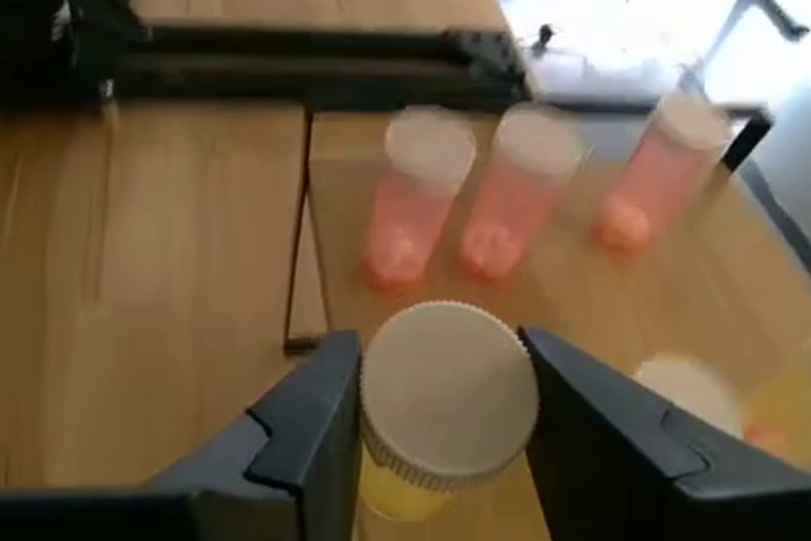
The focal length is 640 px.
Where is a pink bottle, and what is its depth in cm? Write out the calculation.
Position in the image: (538, 142)
Edge pixels: (486, 174), (551, 211)
Size in pixels = √((551 - 486)² + (211 - 174)²) = 75 px
Actual size ≈ 2.4 cm
Depth = focal length · actual size / size in pixels = 640 · 2.4 / 75 = 20.5 cm
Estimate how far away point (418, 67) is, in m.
0.54
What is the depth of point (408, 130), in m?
0.18
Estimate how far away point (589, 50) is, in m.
2.21
